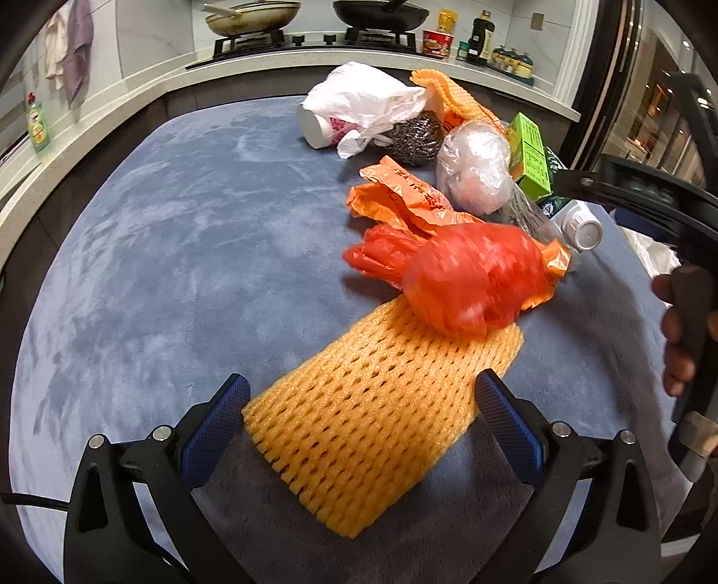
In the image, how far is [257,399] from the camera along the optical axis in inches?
3.96

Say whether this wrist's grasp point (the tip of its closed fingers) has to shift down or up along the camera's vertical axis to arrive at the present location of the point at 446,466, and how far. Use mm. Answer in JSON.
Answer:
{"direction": "down", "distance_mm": 41}

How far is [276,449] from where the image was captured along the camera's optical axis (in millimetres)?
88

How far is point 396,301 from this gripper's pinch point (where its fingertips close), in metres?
0.035

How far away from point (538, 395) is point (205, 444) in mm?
155

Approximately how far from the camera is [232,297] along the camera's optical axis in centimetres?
13.9

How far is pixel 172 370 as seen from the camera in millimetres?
110

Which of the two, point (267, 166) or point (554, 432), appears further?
point (267, 166)

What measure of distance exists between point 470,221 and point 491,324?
0.064 meters

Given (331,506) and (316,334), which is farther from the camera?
(316,334)

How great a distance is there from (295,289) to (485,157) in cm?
15.5

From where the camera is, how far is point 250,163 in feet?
0.729

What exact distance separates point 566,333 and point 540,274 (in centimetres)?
6.4

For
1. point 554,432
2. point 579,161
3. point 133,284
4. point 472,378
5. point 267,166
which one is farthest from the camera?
point 579,161

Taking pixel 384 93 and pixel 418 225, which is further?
pixel 384 93

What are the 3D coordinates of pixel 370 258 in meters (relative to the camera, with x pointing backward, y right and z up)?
(-0.132, 0.005, 0.016)

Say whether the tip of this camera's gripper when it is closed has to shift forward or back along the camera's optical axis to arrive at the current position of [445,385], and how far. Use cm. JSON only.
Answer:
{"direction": "back", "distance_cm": 2.2}

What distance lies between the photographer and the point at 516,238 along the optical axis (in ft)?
0.364

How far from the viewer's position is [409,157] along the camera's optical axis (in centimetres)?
22.2

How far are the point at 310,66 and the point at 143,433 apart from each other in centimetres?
75.4

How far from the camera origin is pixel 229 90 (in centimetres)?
51.6

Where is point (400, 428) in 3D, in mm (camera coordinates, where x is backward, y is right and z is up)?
(-96, 16, -52)

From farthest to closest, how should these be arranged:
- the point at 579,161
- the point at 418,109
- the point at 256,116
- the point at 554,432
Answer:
the point at 579,161 → the point at 256,116 → the point at 418,109 → the point at 554,432

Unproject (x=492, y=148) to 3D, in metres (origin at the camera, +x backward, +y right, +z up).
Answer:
(-0.167, 0.098, 0.105)

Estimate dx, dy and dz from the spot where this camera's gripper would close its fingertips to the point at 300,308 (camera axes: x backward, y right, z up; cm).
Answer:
(-0.8, -3.0, 2.6)

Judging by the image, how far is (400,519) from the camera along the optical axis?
0.274 ft
